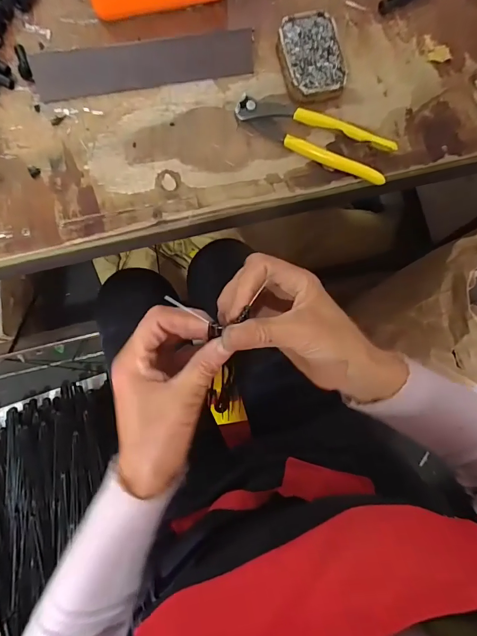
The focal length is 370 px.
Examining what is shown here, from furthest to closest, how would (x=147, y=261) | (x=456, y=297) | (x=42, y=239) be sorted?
(x=147, y=261), (x=456, y=297), (x=42, y=239)

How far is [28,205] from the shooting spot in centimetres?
36.4

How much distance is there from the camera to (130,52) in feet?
1.207

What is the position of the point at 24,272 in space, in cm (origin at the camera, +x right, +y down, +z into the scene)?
(-23.1, -4.9, 39.9)

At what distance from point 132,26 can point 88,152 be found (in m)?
0.148

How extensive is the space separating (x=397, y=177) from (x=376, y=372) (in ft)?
0.732

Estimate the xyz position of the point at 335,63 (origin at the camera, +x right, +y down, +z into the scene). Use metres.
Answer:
(0.100, -0.261, 0.376)

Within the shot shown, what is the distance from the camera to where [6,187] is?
36.5 cm

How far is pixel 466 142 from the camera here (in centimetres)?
38.1

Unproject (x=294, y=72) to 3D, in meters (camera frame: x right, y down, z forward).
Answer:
(0.057, -0.247, 0.370)

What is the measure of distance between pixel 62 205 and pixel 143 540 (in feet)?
1.037

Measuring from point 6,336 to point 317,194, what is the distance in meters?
0.805

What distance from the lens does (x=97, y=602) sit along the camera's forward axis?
0.284 metres

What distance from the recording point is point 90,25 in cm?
39.2

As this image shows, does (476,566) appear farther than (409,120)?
No

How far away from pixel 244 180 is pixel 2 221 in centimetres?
24.1

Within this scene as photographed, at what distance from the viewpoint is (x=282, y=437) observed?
0.497 metres

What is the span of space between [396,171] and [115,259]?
866mm

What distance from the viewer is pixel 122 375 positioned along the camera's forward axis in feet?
0.839

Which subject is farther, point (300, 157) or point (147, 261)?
point (147, 261)

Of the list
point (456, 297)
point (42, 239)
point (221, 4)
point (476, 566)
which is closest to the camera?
point (476, 566)

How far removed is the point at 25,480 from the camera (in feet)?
3.121

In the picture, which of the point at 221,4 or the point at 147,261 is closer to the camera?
the point at 221,4
